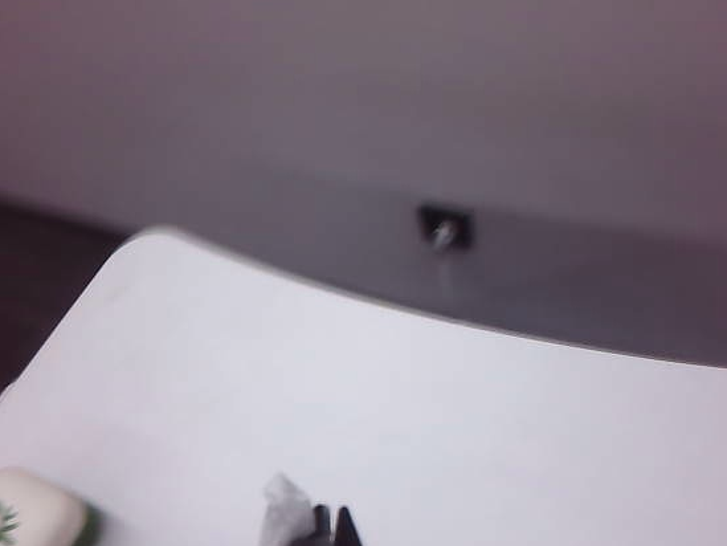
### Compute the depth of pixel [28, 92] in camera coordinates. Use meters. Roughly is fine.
1.22 meters

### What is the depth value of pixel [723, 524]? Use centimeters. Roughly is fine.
38 centimeters

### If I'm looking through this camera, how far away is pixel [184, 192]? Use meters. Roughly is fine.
1.29 meters

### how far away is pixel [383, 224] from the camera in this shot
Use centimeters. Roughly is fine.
106 centimeters

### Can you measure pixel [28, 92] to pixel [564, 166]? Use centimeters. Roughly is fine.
104 centimeters

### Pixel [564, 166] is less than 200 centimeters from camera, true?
Yes

